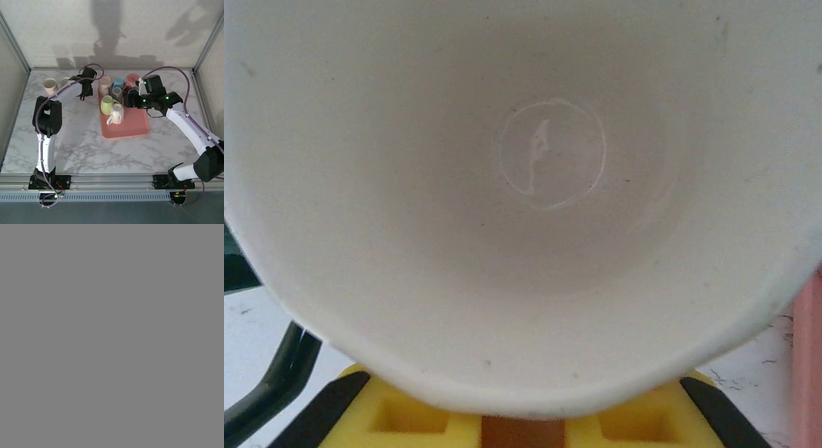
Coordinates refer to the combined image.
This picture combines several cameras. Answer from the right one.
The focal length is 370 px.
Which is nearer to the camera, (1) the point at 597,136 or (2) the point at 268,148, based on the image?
(2) the point at 268,148

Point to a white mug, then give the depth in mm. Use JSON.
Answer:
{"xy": [542, 187], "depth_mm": 133}

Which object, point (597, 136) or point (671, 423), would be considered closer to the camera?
point (671, 423)

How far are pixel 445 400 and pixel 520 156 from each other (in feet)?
0.329

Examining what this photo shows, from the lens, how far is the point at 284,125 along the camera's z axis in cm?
6.4

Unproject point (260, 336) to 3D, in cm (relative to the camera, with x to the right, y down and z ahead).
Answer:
(-12.9, 5.6, 17.9)

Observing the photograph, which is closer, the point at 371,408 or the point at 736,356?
the point at 371,408

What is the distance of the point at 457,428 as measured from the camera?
50mm

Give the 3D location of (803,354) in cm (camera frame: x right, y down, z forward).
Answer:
(10.4, 4.9, 13.4)

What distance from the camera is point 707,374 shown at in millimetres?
144

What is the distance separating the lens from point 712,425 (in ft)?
0.170

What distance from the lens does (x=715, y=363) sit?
0.144m

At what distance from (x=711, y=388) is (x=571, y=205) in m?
0.077

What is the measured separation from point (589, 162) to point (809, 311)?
9.9 centimetres

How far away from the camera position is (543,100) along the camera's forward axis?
0.424ft

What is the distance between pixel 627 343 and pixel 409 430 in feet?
0.127

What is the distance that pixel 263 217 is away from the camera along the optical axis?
0.181ft

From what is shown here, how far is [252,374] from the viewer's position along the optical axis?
7.04 inches
